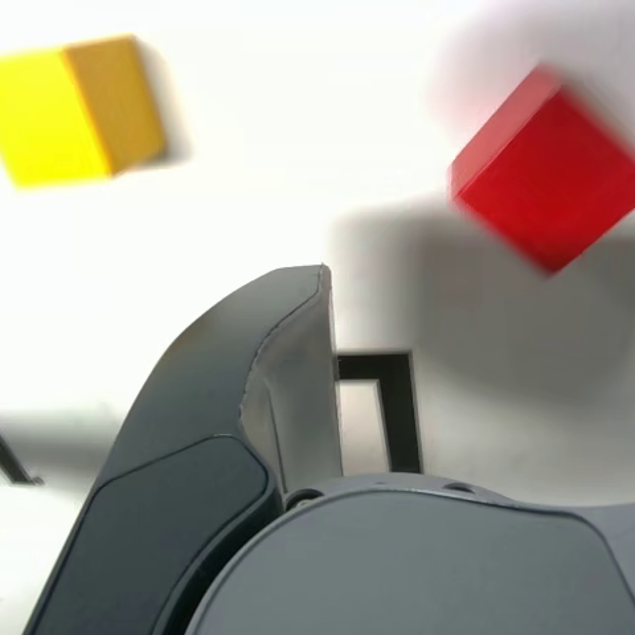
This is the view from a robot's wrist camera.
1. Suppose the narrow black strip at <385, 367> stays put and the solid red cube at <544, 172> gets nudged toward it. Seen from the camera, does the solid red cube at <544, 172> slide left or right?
left
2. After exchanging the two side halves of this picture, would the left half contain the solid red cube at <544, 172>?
yes
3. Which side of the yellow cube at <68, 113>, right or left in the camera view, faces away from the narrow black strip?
left
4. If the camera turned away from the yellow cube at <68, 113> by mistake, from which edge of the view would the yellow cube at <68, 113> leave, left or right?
left
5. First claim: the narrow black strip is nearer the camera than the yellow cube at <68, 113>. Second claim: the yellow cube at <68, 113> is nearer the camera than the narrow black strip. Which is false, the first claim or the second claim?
the first claim
